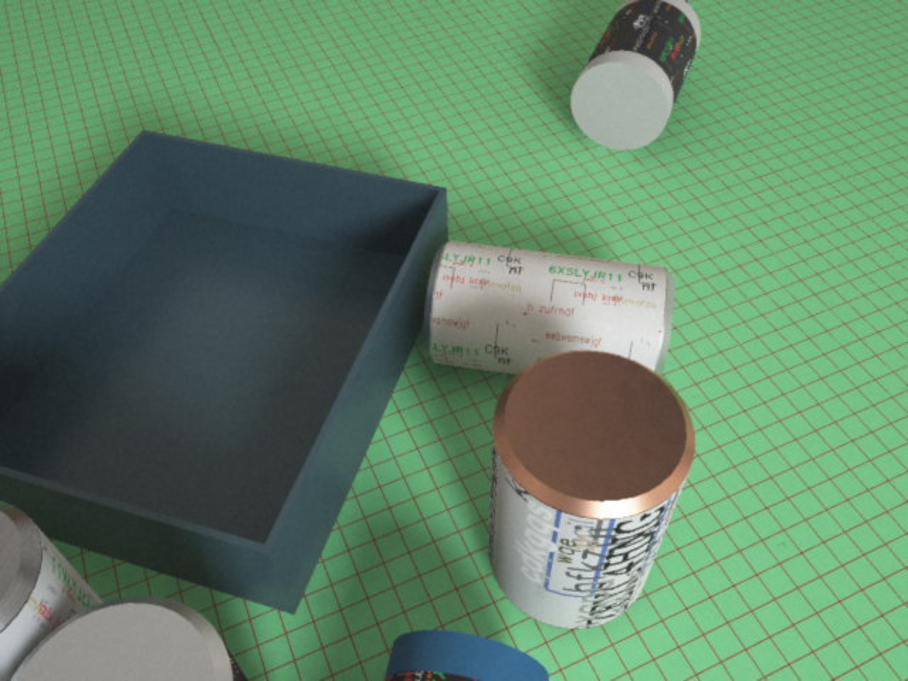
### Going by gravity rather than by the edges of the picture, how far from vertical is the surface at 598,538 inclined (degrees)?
0 degrees

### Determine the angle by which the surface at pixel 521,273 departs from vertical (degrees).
85 degrees

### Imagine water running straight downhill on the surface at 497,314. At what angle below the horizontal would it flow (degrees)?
46 degrees

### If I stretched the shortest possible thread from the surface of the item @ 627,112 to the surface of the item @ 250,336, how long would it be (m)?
0.154 m

